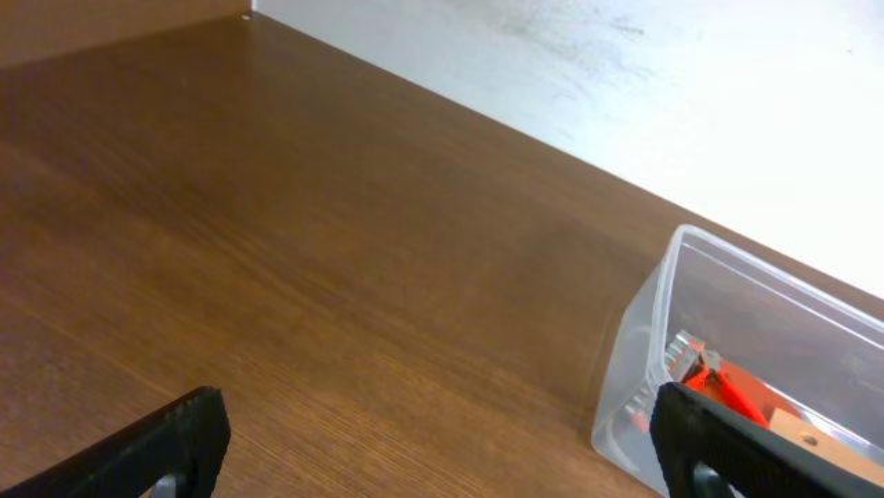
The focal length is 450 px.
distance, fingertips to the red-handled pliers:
360 millimeters
